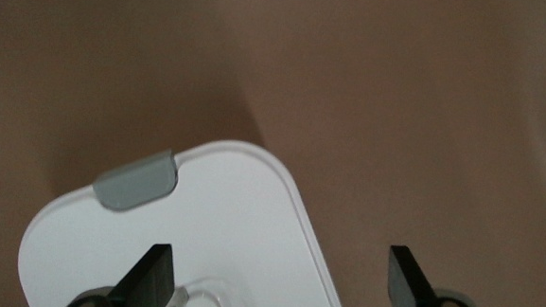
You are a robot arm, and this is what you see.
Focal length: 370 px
Question: Looking at the picture, what's the actual width of the grey clip at column 144, row 181?
(a) 0.055 meters (b) 0.032 meters
Answer: (b)

Question: distance camera the grey clip at column 144, row 181
(a) 0.471 meters (b) 0.778 meters (c) 0.285 meters (d) 1.287 meters
Answer: (c)

Question: how long the grey clip at column 144, row 181 is?
(a) 0.065 meters (b) 0.041 meters
Answer: (a)

Question: Depth of the white lid at column 235, row 222 from the viewer?
(a) 0.138 meters (b) 0.294 meters (c) 0.627 meters (d) 1.334 meters
Answer: (b)

